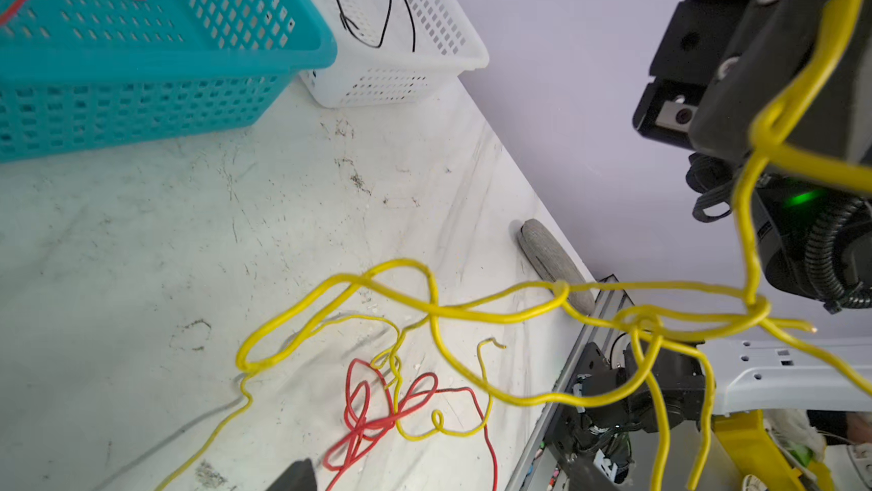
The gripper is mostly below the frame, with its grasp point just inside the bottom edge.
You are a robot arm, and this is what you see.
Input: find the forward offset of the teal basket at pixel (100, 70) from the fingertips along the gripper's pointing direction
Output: About 132 mm.
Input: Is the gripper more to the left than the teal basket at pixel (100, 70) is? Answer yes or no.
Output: No.
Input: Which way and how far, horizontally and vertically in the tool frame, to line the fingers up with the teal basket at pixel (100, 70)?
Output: 164 mm left, 100 mm up.
